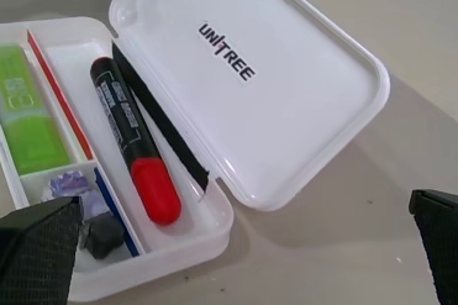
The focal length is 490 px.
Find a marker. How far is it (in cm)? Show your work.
Position in the image: (148, 171)
Edge pixels: (120, 147), (150, 134)
Size in pixels = √((150 - 120)² + (147 - 134)²) = 33 px
Real size ≈ 1.7 cm
Distance = focal length × real size / size in pixels = 490 × 1.7 / 33 = 25.2 cm
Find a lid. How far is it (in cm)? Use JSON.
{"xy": [267, 89], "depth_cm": 24.6}
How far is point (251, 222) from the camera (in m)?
0.252
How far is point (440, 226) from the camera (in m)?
0.092
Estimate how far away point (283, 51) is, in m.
0.245
